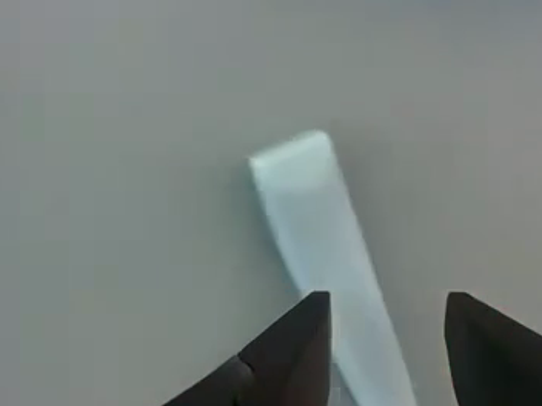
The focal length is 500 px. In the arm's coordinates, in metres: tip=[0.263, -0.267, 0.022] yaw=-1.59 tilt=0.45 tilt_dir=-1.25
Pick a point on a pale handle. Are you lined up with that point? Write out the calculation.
Pale handle: at (331, 276)
Where the gripper would land: (346, 282)
Gap right in the picture ≈ -0.004 m
Gap up in the picture ≈ 0.002 m
Picture right, in the arm's axes = (cos(yaw), sin(yaw)) = (cos(-1.59), sin(-1.59)) = (-0.019, -1.000)
Picture up, in the arm's axes = (-sin(yaw), cos(yaw)) = (1.000, -0.019)
Move = gap right × picture right + gap up × picture up = -0.004 × (-0.019, -1.000) + 0.002 × (1.000, -0.019) = (0.002, 0.004) m
Goal = tip + move = (0.263, -0.267) + (0.002, 0.004) = (0.265, -0.263) m
Length of the move = √(0.002² + 0.004²) = 0.004 m
Lined up (within 0.02 m)? 0.004 < 0.02, so yes
